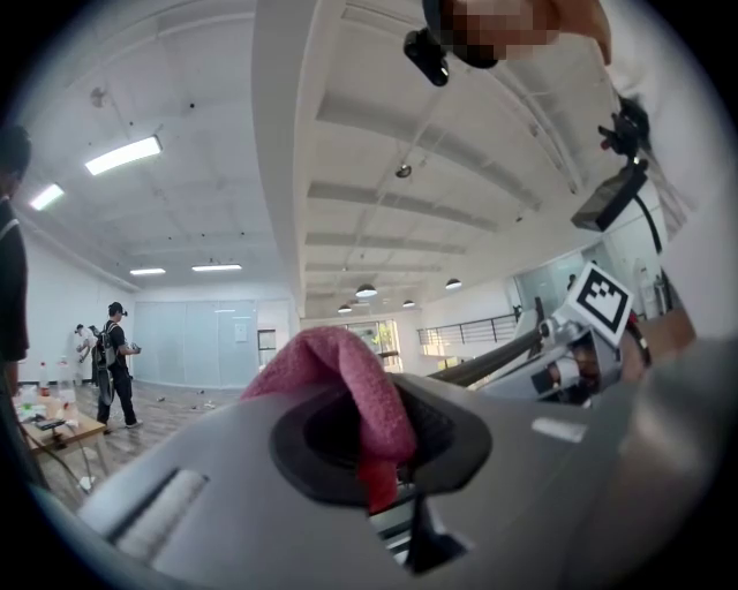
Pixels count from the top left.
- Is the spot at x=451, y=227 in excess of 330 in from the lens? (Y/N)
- N
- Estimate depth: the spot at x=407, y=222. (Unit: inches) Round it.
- That's 162 in.
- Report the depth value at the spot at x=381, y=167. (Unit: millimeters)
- 2529 mm or so.
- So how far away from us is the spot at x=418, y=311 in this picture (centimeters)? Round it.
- Maybe 748 cm.
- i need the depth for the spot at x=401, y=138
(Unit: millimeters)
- That's 1797 mm.
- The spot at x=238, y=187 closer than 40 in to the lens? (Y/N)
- N
